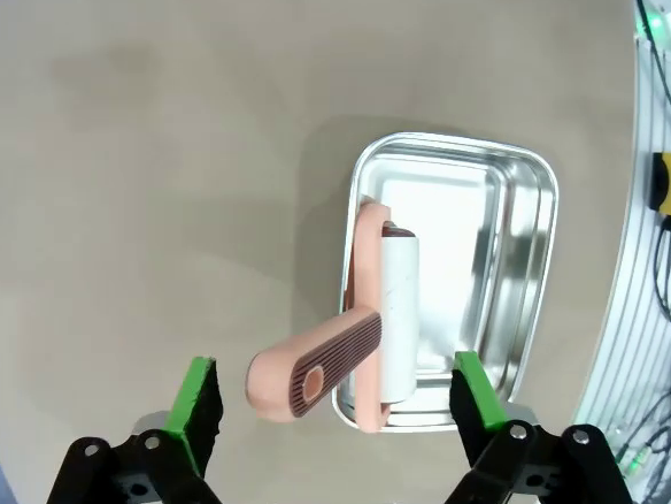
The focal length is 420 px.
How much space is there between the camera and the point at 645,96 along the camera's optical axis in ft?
1.363

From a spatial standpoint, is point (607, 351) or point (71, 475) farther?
point (607, 351)

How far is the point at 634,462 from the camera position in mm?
486

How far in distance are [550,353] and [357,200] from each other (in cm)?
22.6

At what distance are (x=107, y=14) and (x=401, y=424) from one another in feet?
1.123

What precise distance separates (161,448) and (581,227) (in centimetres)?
31.8

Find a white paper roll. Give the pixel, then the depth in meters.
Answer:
(399, 317), 0.228 meters

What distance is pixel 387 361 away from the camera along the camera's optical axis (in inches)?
9.11

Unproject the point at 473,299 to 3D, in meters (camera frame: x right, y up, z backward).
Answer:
(0.102, -0.035, -0.295)

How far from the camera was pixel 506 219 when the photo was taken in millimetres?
273

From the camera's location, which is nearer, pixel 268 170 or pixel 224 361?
pixel 268 170

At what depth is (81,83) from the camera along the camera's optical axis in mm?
236

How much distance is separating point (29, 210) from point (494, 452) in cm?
32.3

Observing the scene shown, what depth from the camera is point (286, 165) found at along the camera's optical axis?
263 mm

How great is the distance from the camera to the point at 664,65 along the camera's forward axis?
1.327 ft

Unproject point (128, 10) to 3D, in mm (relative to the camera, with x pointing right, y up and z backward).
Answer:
(-141, 164, -227)

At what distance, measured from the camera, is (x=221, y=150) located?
257 millimetres

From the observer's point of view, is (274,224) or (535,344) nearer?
(274,224)
